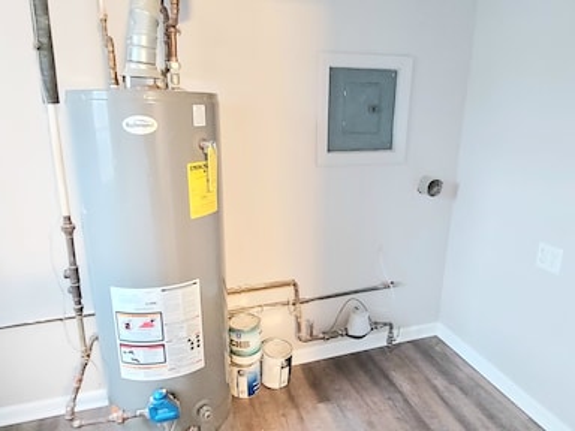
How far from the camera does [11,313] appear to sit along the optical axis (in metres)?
1.78

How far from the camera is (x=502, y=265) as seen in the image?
2.03m

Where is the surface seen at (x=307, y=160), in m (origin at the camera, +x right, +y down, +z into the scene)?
(0.10, -0.26, 1.98)

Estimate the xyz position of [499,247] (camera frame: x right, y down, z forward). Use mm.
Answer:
(1073, 163, 2039)

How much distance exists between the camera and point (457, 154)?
2.25 m

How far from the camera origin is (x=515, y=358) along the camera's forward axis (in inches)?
77.8

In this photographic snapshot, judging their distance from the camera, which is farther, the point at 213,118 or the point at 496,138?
the point at 496,138

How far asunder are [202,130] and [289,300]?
3.69ft

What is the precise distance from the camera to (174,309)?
1413 mm

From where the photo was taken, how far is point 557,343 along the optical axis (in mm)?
1747

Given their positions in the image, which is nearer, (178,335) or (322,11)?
(178,335)

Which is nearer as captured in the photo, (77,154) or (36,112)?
(77,154)

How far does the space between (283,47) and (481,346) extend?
1832mm

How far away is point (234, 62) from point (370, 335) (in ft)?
5.35

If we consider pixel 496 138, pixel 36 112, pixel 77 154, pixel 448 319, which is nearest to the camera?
pixel 77 154

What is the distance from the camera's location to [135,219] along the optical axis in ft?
4.34

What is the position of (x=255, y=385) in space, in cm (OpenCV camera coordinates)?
(-15, 82, 201)

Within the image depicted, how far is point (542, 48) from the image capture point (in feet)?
5.65

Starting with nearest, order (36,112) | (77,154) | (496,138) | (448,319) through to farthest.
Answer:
(77,154) < (36,112) < (496,138) < (448,319)

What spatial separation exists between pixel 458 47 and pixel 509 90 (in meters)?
0.36

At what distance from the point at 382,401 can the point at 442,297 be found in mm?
808

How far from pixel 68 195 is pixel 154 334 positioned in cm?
62

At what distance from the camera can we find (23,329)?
5.93 feet
